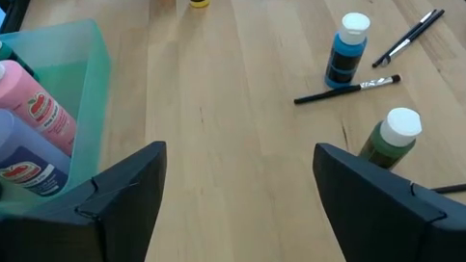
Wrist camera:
In the camera's view, should the gripper head left or right to get from the blue bottle at column 347, row 48 to the purple bottle at column 0, row 144? Answer: left
If the robot exchanged the positions of the blue bottle at column 347, row 48 and the pink bottle at column 7, row 89, would the blue bottle at column 347, row 48 appear on the right or left of the pink bottle at column 7, row 89? Answer: left
